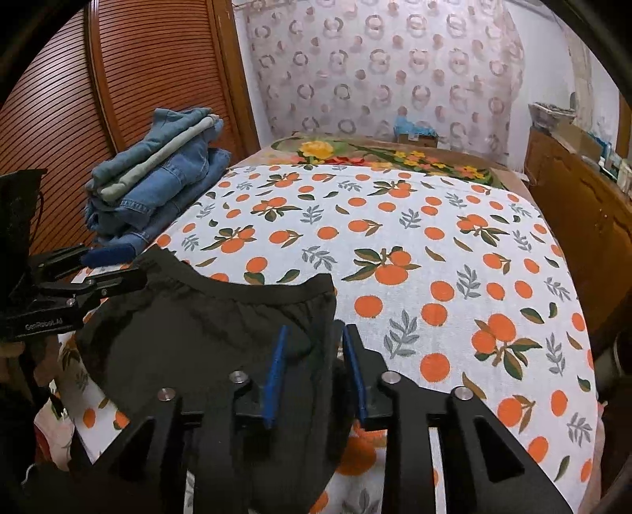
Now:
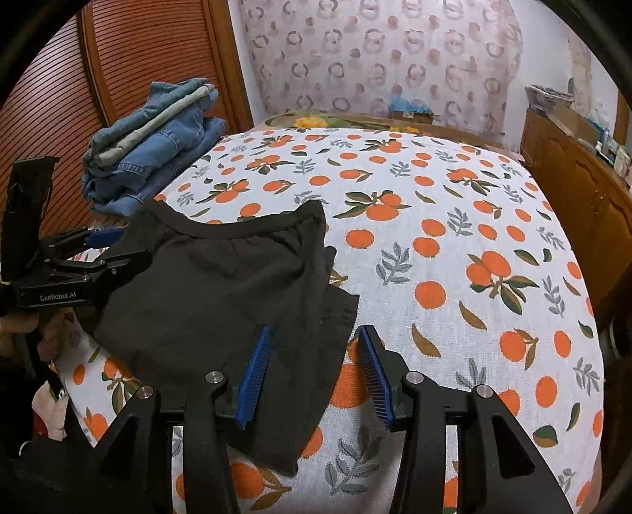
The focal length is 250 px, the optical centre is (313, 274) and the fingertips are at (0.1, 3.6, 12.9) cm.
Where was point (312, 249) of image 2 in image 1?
[323, 332]
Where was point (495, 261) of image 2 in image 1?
[501, 325]
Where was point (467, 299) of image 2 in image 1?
[470, 369]
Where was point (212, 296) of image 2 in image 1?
[219, 370]
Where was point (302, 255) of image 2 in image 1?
[312, 335]
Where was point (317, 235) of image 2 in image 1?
[327, 314]
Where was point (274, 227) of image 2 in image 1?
[283, 301]
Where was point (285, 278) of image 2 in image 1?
[295, 357]
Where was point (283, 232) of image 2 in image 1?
[292, 306]
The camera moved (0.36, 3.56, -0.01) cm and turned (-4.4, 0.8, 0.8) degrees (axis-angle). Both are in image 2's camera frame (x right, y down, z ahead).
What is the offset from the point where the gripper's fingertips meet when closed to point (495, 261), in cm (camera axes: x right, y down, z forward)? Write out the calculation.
Match in image 1: (501, 325)
Lens distortion: too large to triangulate
Depth by eye ≈ 15.6 cm
Right of the camera ≈ 14.1 cm
Down from the camera ≈ -1.0 cm
Offset = (right, down, depth) - fingertips = (14.1, -1.0, 15.6) - (0.1, 3.6, 12.9) = (14.0, -4.6, 2.7) cm
Would the fingertips close on that exact spot? no
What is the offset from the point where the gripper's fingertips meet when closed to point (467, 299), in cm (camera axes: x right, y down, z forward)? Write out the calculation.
Match in image 1: (470, 369)
Lens distortion: too large to triangulate
Depth by eye ≈ 14.2 cm
Right of the camera ≈ 10.1 cm
Down from the camera ≈ 1.6 cm
Offset = (right, down, depth) - fingertips = (10.1, 1.6, 14.2) - (0.1, 3.6, 12.9) = (10.0, -2.0, 1.3) cm
Would the fingertips close on that exact spot? no
